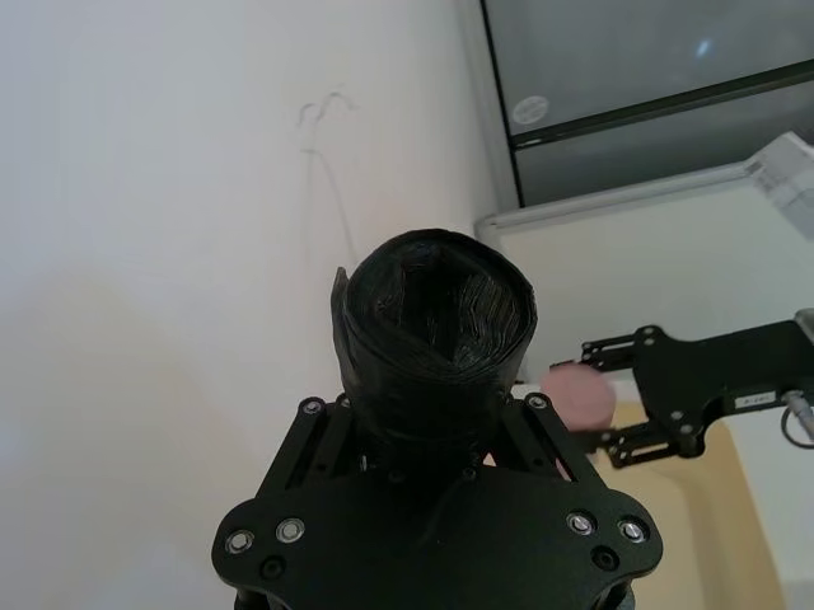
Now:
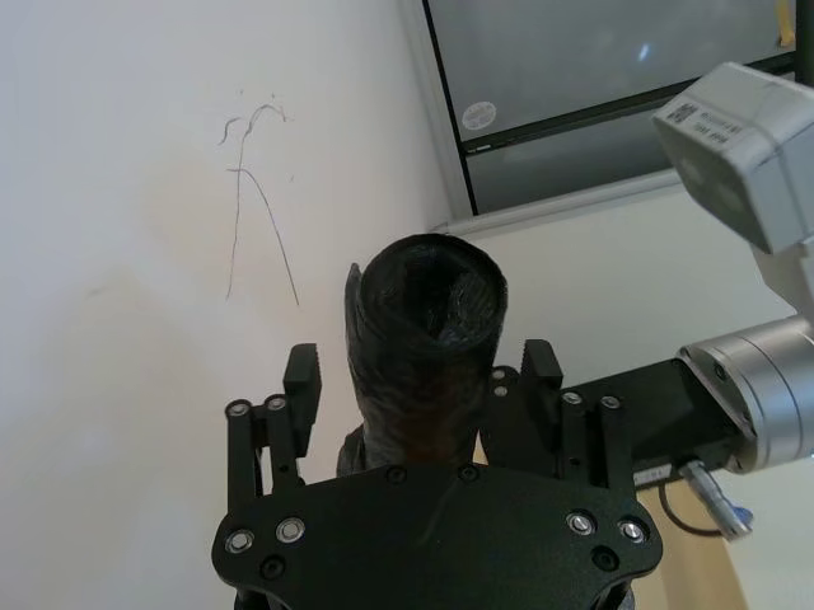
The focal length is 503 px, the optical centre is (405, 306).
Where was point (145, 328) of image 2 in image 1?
[235, 284]
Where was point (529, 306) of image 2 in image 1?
[574, 299]
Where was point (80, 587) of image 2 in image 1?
[184, 492]
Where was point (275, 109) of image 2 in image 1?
[344, 98]
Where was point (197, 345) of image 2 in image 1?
[274, 304]
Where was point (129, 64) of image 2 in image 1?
[228, 54]
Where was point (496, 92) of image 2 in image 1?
[549, 86]
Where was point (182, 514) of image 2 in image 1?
[259, 448]
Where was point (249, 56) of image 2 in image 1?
[323, 49]
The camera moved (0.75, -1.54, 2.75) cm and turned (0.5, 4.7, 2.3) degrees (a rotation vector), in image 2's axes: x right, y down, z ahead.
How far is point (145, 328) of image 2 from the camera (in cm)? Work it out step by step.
In image 1: (235, 284)
Lens distortion: small
With the camera's turn undone = (235, 284) rotated by (-0.5, -4.7, -2.3) degrees = (187, 296)
Shift in x = 187 - 145 = 42 px
Pixels from centre = 187 - 405 = -218 px
Depth = (focal length * move right - pixels from centre * move ahead) / shift = (503 * 0.75 - (-218) * 2.75) / 42 = (377.25 - (-599.5)) / 42 = 976.75 / 42 = 23.3 cm
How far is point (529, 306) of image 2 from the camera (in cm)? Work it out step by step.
In image 1: (574, 299)
Lens distortion: small
With the camera's turn undone = (574, 299) rotated by (-0.5, -4.7, -2.3) degrees = (529, 298)
Shift in y = 298 - 306 = -8 px, too small to triangulate
Estimated depth ≈ 84.7 cm
